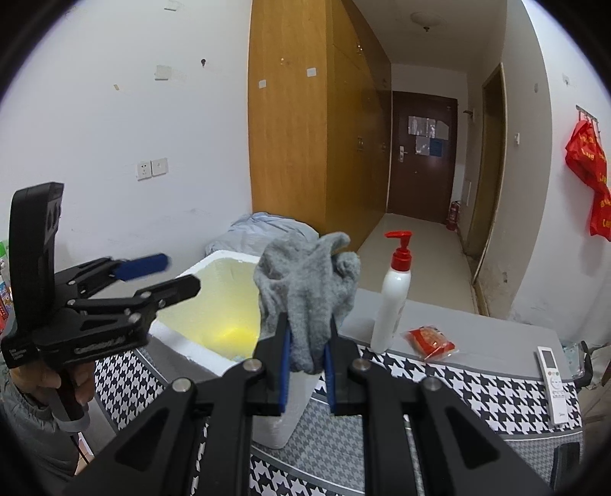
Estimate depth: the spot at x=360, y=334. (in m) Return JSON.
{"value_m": 0.394}
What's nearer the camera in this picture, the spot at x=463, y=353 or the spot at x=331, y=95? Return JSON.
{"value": "spot at x=463, y=353"}
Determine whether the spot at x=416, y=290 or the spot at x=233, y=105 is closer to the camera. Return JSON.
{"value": "spot at x=233, y=105"}
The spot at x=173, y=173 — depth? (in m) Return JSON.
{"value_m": 1.034}
